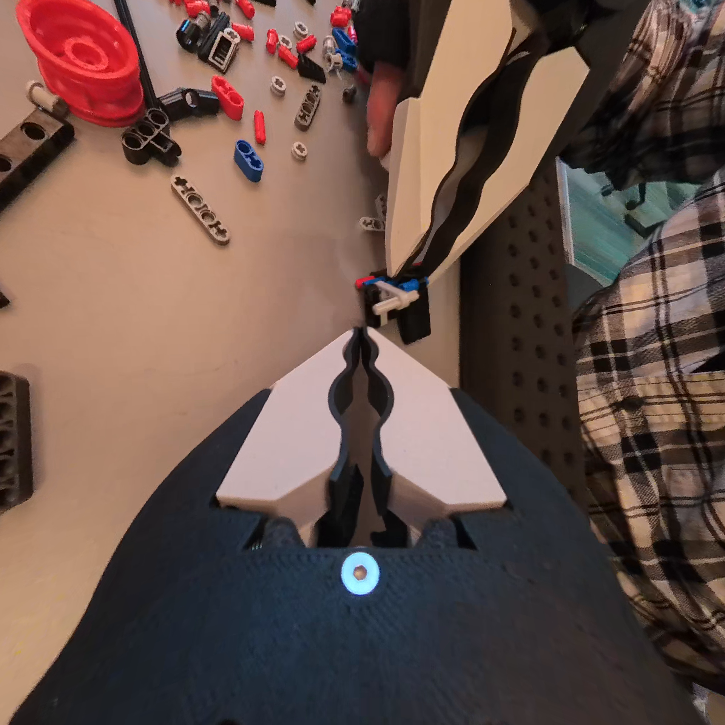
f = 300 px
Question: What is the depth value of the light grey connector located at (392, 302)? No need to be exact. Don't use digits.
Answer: five inches

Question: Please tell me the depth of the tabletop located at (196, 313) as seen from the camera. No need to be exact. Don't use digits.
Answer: five inches

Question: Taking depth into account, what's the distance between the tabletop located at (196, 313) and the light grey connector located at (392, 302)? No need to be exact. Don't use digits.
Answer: three inches

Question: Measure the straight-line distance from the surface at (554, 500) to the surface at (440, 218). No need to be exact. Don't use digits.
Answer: seven inches

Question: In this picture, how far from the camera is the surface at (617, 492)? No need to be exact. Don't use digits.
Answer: nine inches

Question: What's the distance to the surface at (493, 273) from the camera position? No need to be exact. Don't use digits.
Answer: eight inches

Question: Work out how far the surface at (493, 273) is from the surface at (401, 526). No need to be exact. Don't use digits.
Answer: six inches

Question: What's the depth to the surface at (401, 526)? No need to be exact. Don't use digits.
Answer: six inches

